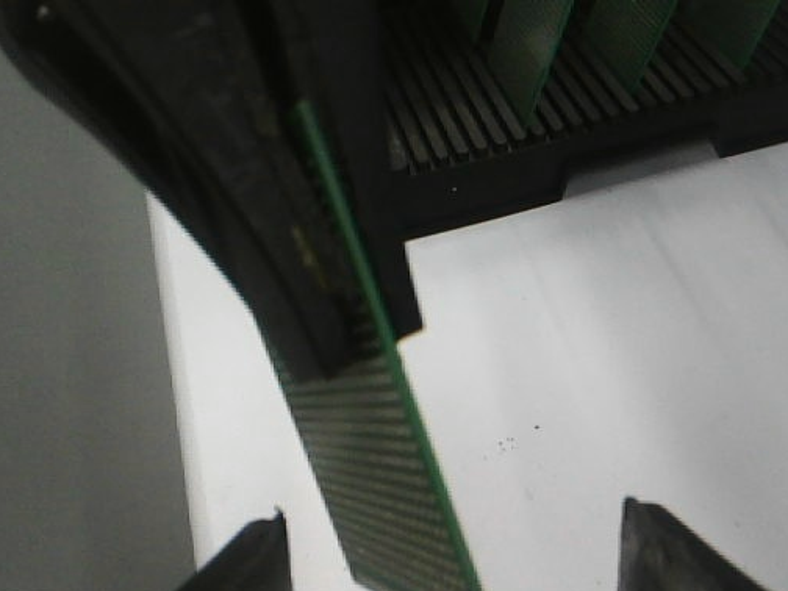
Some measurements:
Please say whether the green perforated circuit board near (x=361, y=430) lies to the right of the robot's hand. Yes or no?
no

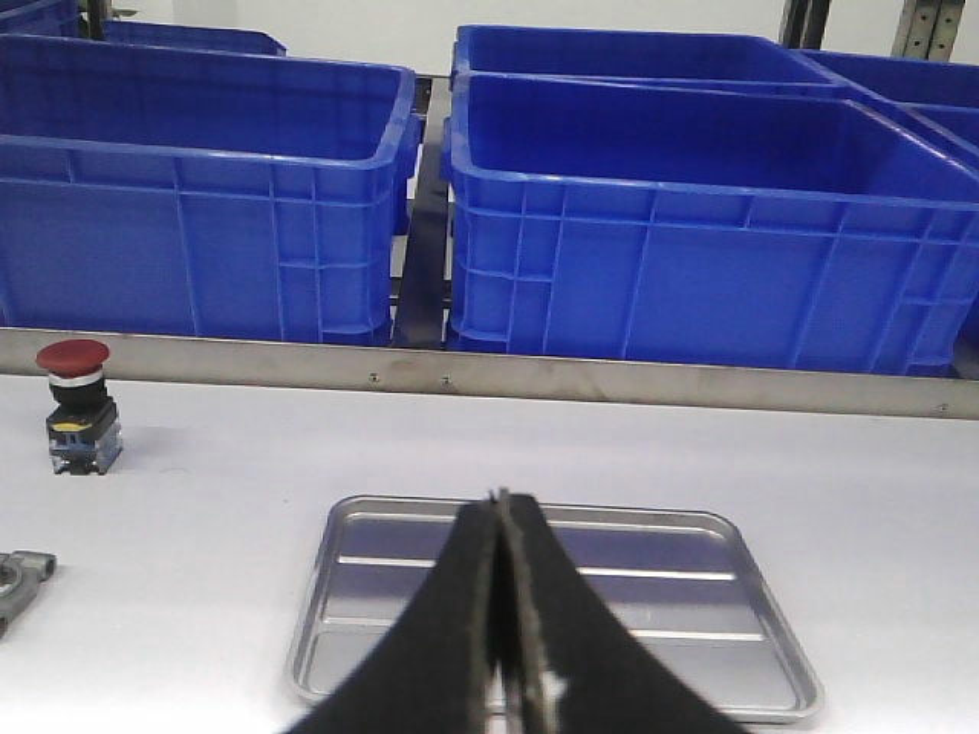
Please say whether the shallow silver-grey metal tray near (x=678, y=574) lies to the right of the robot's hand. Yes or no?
yes

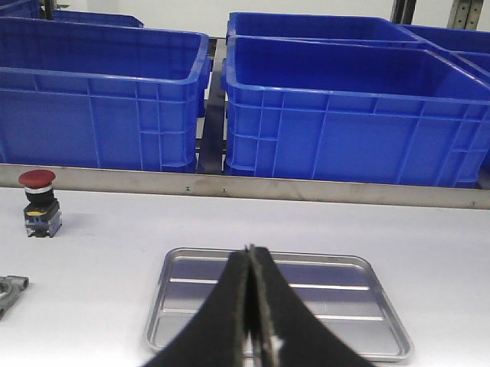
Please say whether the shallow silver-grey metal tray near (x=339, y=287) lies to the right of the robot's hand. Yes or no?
yes

